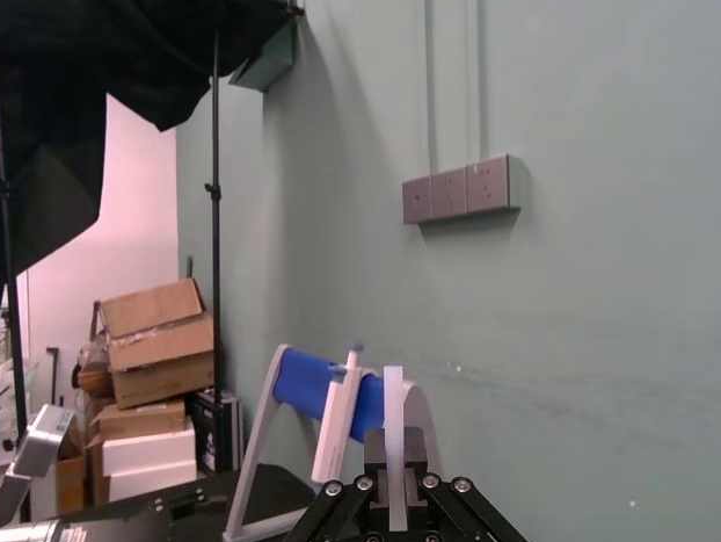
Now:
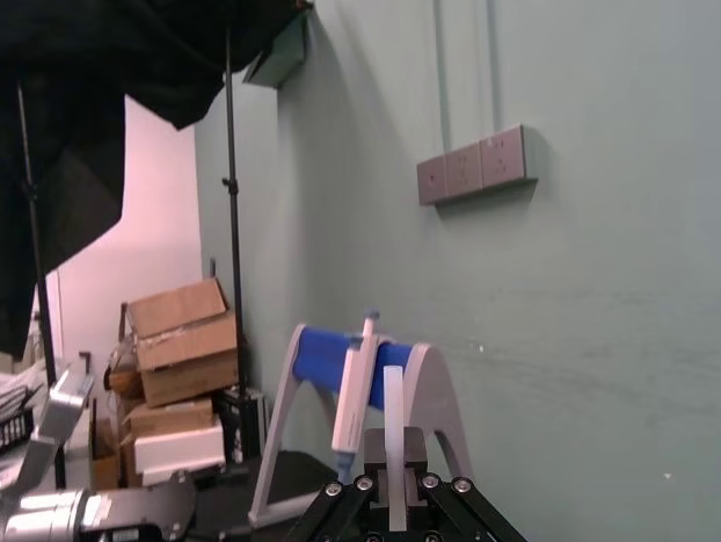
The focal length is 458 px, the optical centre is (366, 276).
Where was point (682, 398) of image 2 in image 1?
[649, 430]
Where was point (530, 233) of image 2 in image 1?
[511, 260]
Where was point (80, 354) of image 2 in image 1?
[47, 350]
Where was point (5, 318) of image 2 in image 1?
out of view
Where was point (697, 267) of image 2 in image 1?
[668, 306]
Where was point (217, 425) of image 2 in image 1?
[189, 428]
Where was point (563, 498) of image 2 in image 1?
[533, 519]
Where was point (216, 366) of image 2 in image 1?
[190, 367]
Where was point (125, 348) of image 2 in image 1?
[96, 347]
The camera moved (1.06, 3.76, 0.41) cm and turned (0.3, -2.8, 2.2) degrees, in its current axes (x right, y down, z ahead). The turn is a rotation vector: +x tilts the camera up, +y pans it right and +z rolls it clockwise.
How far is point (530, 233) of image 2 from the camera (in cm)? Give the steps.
In image 1: (511, 260)
Lens distortion: small
With the camera's turn undone = (511, 260) rotated by (-0.3, 2.8, -2.2) degrees = (535, 256)
Shift in y = 256 - 233 = 23 px
Pixels from centre = 256 - 276 = -20 px
Depth = (focal length × move down - pixels from centre × move ahead) / shift = (458 × 3.76 - (-20) × 0.41) / 23 = (1722.08 - (-8.2)) / 23 = 1730.28 / 23 = 75.2 cm
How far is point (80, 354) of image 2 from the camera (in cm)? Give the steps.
In image 1: (47, 350)
Lens distortion: small
With the camera's turn undone = (47, 350) rotated by (-0.3, 2.8, -2.2) degrees = (82, 361)
Shift in y = 361 - 354 = 7 px, too small to triangulate
Depth by eye ≈ 234.8 cm
